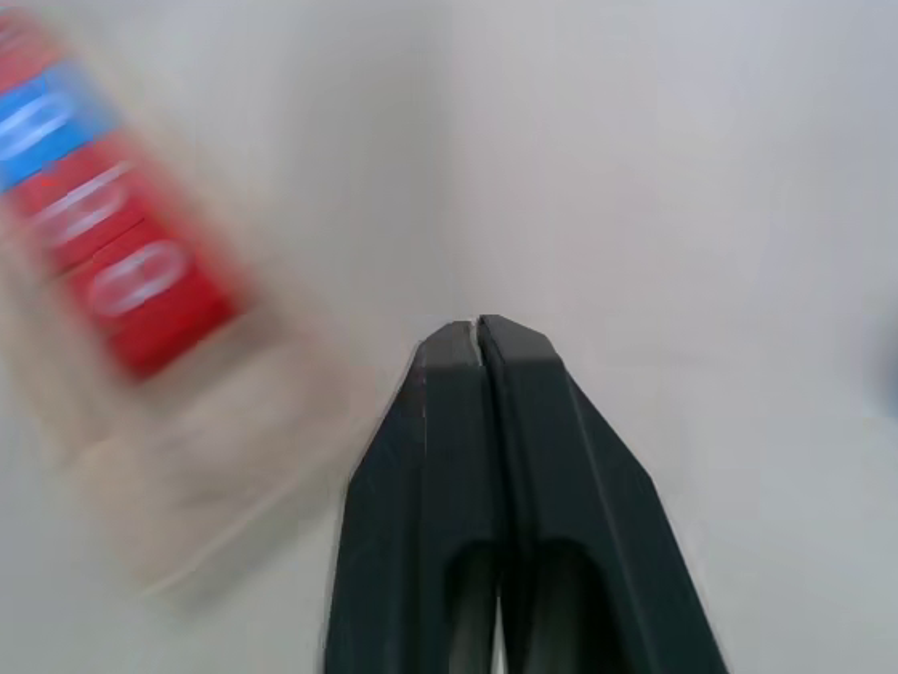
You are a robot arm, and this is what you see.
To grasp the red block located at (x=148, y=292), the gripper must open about 0.03 metres.
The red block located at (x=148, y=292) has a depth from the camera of 0.16 metres.
